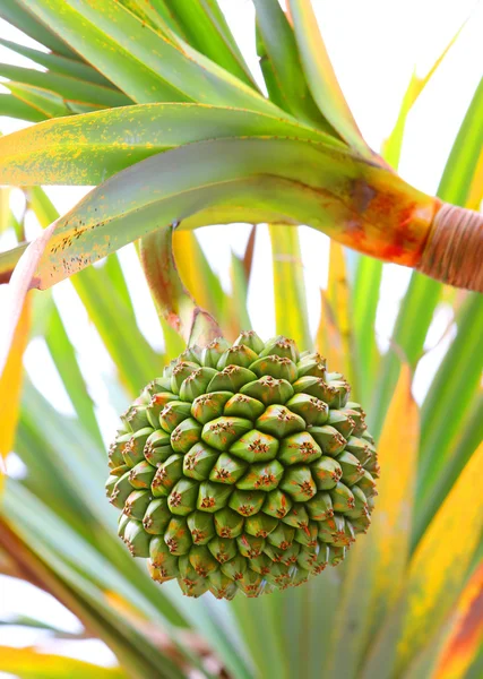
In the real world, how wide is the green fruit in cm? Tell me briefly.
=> Side to side, the width of the green fruit is about 16.7 centimeters.
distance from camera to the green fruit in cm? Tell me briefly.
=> The estimated depth of the green fruit from the camera is 67.4 centimeters.
